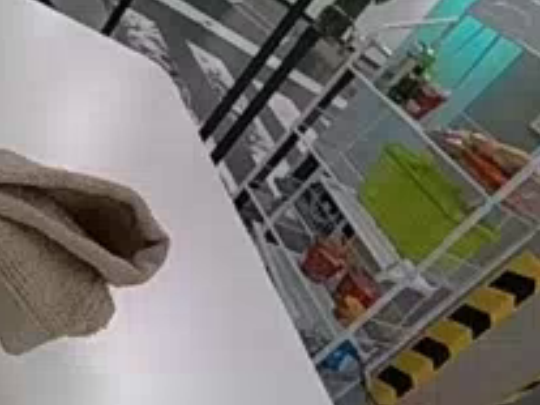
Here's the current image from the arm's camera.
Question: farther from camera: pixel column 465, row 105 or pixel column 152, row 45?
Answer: Pixel column 152, row 45

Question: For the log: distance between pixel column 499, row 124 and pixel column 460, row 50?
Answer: Roughly 1.1 feet

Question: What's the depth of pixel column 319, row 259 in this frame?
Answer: Roughly 5.9 feet

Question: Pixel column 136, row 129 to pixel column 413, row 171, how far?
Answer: Roughly 3.7 feet

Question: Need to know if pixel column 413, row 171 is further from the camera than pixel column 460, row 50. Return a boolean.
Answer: False

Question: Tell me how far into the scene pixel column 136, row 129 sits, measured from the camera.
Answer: Roughly 2.4 feet

